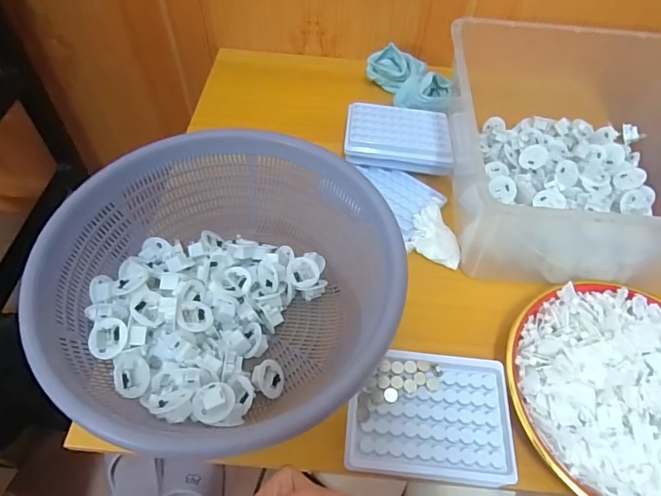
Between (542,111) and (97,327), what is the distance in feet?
2.20

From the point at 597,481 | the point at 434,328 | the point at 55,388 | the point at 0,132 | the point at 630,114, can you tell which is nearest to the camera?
the point at 55,388

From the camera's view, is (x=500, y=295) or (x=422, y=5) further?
(x=422, y=5)

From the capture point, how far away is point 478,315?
0.46 meters

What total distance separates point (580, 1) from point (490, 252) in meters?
0.41

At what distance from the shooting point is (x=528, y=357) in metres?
0.41

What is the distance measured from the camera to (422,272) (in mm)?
482

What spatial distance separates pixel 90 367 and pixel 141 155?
0.19 m

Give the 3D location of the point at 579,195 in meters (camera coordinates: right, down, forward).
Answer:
(0.285, -0.061, 0.509)

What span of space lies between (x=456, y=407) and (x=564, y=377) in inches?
4.09

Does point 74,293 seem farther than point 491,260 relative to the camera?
No

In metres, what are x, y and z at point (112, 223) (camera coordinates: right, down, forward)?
(-0.202, -0.023, 0.412)

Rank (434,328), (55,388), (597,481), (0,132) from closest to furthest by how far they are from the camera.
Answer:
1. (55,388)
2. (597,481)
3. (434,328)
4. (0,132)

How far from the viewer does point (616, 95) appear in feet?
2.02

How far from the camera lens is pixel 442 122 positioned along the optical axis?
556 mm

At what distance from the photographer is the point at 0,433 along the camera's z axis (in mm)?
703

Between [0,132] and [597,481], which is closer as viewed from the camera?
[597,481]

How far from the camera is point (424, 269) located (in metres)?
0.48

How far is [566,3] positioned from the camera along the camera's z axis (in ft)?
2.01

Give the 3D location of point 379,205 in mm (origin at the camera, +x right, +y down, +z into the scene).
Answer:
(43, -37, 391)

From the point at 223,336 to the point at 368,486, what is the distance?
7.34 inches

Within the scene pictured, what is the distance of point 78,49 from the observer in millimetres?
744

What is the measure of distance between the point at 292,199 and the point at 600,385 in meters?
0.33
